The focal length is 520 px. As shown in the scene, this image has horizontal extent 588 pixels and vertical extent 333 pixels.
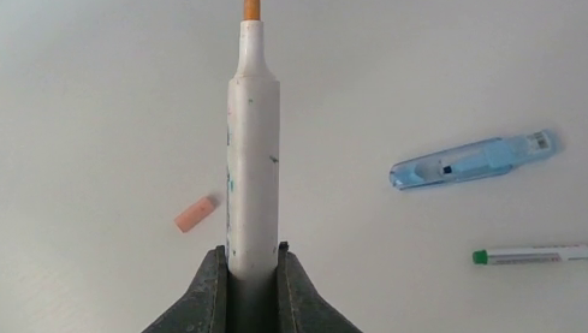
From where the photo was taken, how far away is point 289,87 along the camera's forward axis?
42.3cm

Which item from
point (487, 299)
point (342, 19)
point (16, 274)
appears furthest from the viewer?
point (342, 19)

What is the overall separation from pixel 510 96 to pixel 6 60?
427 mm

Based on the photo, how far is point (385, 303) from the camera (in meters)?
0.353

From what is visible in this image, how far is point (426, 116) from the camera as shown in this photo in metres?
0.404

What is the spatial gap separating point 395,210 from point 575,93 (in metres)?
0.163

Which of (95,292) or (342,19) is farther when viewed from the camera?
(342,19)

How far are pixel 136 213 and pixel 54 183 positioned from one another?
0.077 m

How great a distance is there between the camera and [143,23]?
460 millimetres

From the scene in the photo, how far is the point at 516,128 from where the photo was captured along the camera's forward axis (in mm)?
395

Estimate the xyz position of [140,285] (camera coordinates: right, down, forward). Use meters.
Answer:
(-0.114, 0.088, 0.370)

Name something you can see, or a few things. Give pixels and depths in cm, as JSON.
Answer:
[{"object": "white pen", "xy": [254, 143], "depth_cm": 11.8}]

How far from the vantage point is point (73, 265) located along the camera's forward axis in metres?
0.380

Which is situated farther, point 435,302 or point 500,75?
point 500,75

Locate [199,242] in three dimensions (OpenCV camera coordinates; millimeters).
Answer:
(-71, 57, 380)

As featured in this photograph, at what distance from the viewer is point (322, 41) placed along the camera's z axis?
43.7 cm

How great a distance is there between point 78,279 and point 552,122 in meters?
0.371

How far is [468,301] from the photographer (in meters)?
0.351
